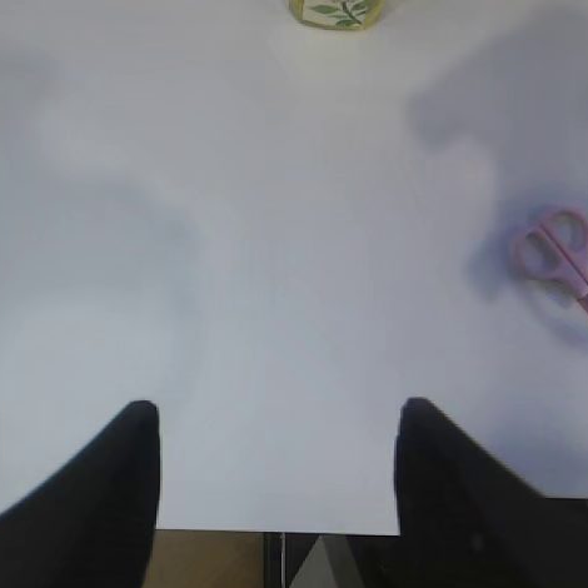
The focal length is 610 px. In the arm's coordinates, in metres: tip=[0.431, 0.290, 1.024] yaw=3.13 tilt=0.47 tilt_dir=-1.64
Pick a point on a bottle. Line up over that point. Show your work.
Bottle: pixel (353, 18)
Spot straight below the gripper: (258, 374)
Error right in the image ≈ 0.054 m
Error up in the image ≈ 0.217 m
Image right, in the arm's axes = (cos(yaw), sin(yaw)) = (cos(3.13), sin(3.13)) = (-1.000, 0.012)
Image up, in the arm's axes = (-sin(yaw), cos(yaw)) = (-0.012, -1.000)
Move = error right × image right + error up × image up = 0.054 × (-1.000, 0.012) + 0.217 × (-0.012, -1.000) = (-0.057, -0.216) m
Goal = tip + move = (0.431, 0.290) + (-0.057, -0.216) = (0.374, 0.074) m
Length of the move = √((-0.057)² + (-0.216)²) = 0.223 m
Lined up already (within 0.02 m)? 0.223 ≥ 0.02, so no
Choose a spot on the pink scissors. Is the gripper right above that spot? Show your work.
Pink scissors: pixel (572, 269)
Spot straight below the gripper: (258, 374)
Error right in the image ≈ 0.192 m
Error up in the image ≈ 0.066 m
Image right, in the arm's axes = (cos(yaw), sin(yaw)) = (cos(3.13), sin(3.13)) = (-1.000, 0.012)
Image up, in the arm's axes = (-sin(yaw), cos(yaw)) = (-0.012, -1.000)
Move = error right × image right + error up × image up = 0.192 × (-1.000, 0.012) + 0.066 × (-0.012, -1.000) = (-0.193, -0.064) m
Goal = tip + move = (0.431, 0.290) + (-0.193, -0.064) = (0.238, 0.226) m
Length of the move = √((-0.193)² + (-0.064)²) = 0.203 m
Lined up (within 0.02 m)? 0.203 ≥ 0.02, so no
